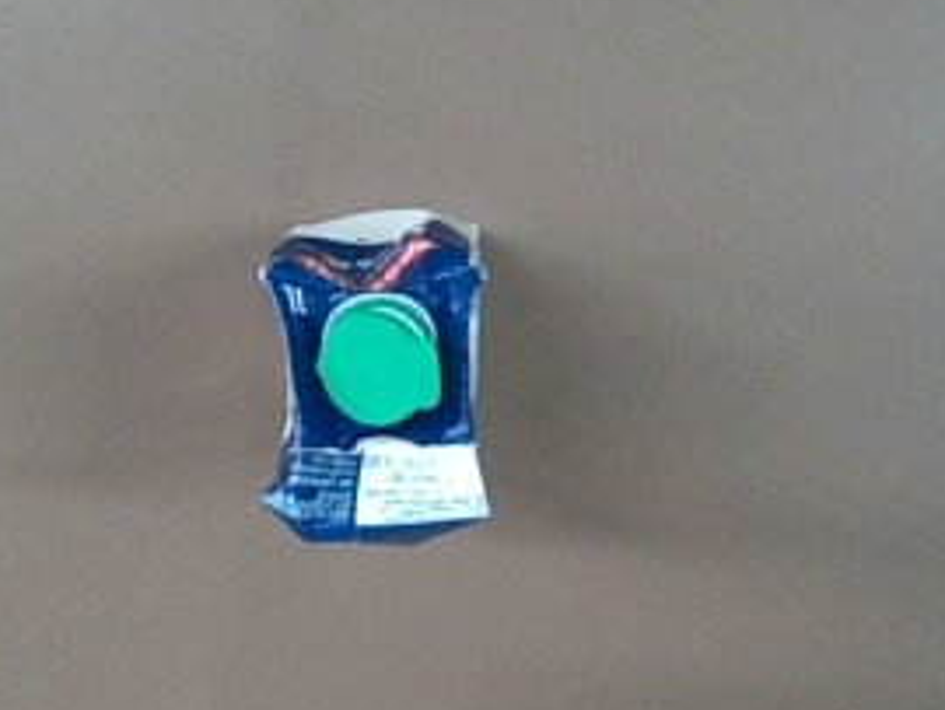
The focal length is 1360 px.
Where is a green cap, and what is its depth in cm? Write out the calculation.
Pixel: (376, 351)
Edges: (379, 295), (379, 424)
Size in pixels = 424 - 295 = 129 px
Real size ≈ 3.4 cm
Distance = focal length · real size / size in pixels = 1360 · 3.4 / 129 = 35.8 cm
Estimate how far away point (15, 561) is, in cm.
58.4
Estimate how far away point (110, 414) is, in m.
0.57
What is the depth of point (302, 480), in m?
0.36
